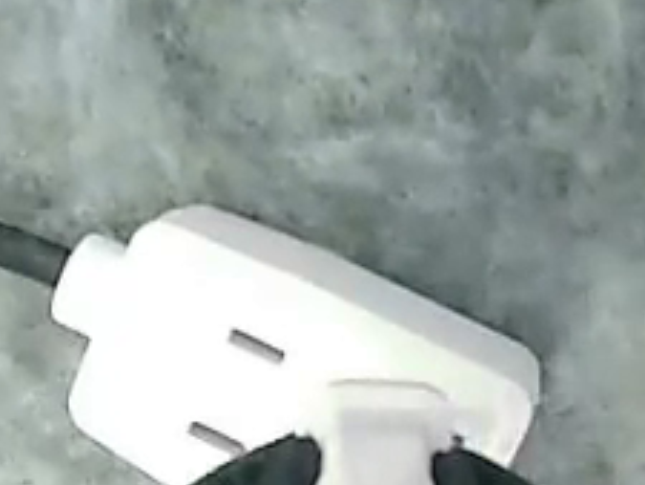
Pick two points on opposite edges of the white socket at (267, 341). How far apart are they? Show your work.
Real size ≈ 5.0 cm
Endpoints: (84, 354), (481, 326)
Apparent size = sqrt((481 - 84)^2 + (354 - 326)^2) = 398 px
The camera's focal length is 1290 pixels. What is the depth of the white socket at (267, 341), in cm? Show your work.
Distance from the camera = focal length * real size / apparent size = 1290 * 5.0 / 398 = 16.2 cm
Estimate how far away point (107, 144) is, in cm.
16.2
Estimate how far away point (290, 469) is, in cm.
11.9
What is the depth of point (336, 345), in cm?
15.5
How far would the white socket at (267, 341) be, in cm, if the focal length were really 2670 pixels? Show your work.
Distance from the camera = focal length * real size / apparent size = 2670 * 5.0 / 398 = 33.5 cm
